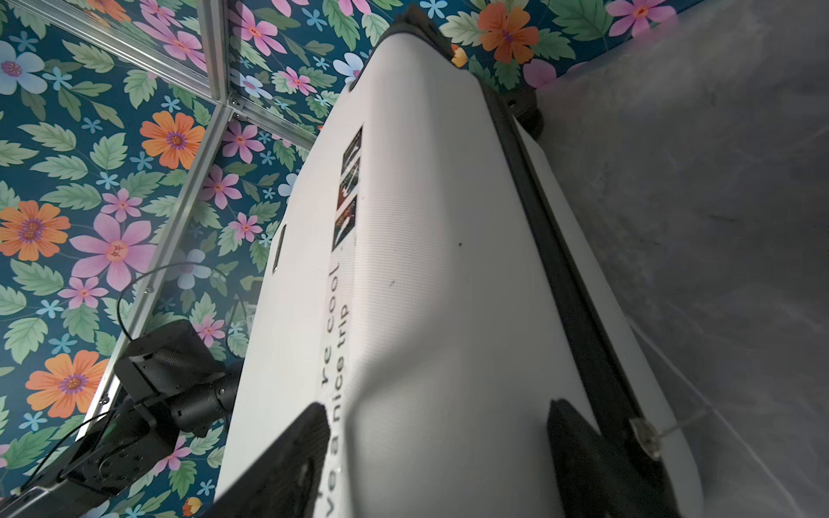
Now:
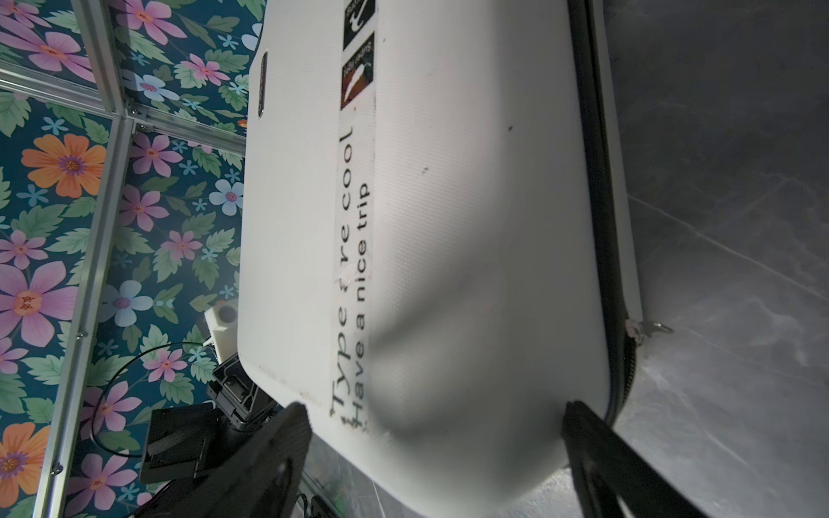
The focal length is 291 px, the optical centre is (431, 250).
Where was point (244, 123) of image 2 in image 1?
[320, 130]
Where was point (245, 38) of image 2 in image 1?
[336, 62]
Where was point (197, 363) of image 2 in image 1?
[233, 336]
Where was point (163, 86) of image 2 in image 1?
[261, 86]
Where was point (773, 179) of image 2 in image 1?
out of view
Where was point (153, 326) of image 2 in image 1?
[206, 294]
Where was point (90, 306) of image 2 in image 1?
[161, 266]
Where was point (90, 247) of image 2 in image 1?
[173, 214]
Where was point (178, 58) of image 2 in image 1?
[277, 68]
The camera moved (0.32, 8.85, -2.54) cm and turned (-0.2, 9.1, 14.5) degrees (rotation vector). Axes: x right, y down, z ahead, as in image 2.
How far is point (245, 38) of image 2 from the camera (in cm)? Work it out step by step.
Same point in image 1: (336, 62)
Lens distortion: small, but non-square pixels can throw off triangulation
Estimated depth ≈ 48.3 cm
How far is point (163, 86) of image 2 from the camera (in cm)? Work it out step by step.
Same point in image 1: (261, 86)
Lens distortion: small, but non-square pixels can throw off triangulation
Estimated depth ≈ 58.3 cm
